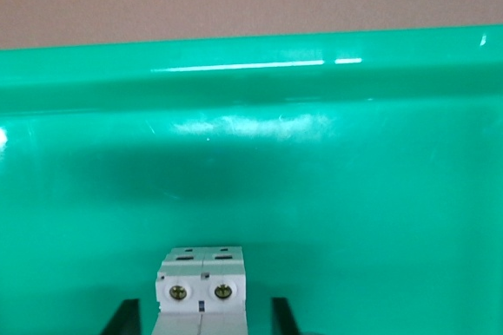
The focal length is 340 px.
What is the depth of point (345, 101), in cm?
16.1
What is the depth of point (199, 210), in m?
0.172
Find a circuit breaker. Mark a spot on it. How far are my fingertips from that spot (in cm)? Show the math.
Where the fingertips would meet: at (204, 312), depth ≈ 16.4 cm
Circuit breaker: at (200, 324), depth ≈ 12.8 cm
Forward = object depth − fingertip depth = 12.8 − 16.4 = -3.6 cm
Right of the fingertips ≈ 0.1 cm
Down from the fingertips ≈ -0.9 cm
Straight-line distance = √(forward² + right² + down²) = √((-3.6)² + 0.1² + (-0.9)²) = 3.7 cm
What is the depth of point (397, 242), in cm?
17.4
